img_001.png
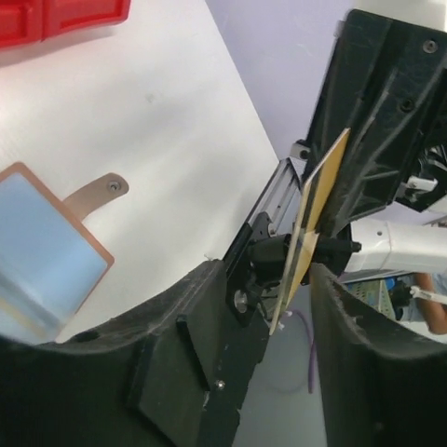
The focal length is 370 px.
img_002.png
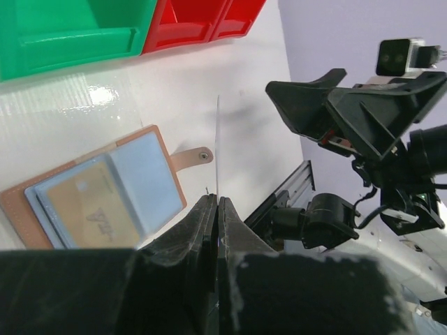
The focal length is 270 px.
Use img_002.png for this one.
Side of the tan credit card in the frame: left.
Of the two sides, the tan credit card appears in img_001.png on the right.
